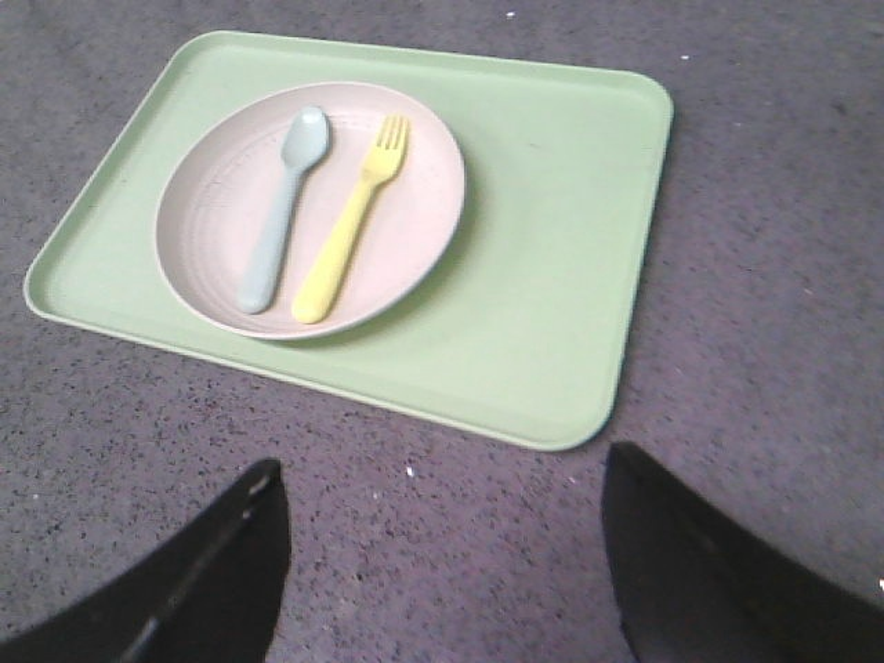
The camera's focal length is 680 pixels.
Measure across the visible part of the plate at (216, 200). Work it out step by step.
Real size: about 20.0 cm
Edges: (167, 283), (454, 139)
Size in the image = sqrt((454 - 167)^2 + (283 - 139)^2) = 321 px
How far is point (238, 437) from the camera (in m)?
0.382
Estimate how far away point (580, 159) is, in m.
0.439
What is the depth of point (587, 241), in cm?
40.8
